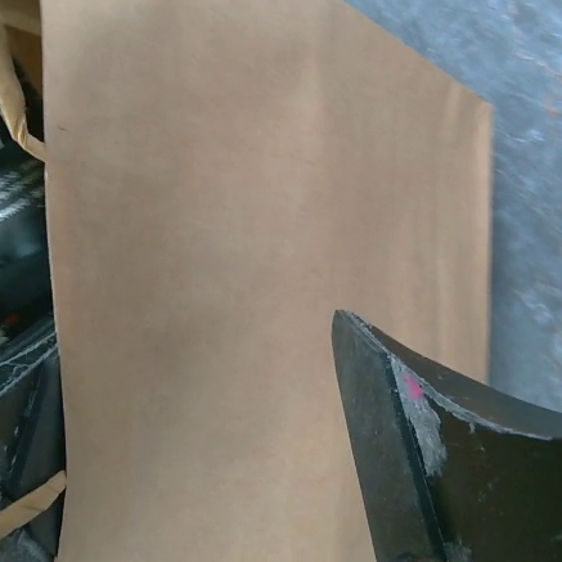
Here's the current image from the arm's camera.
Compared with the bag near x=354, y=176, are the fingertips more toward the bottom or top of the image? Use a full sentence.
The fingertips are nearer the bottom of the image than the bag near x=354, y=176.
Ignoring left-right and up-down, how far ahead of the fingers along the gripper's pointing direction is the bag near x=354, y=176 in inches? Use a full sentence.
Measured along the approach axis, the fingertips are short of the bag by 3.7 in.
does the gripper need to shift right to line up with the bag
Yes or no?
yes
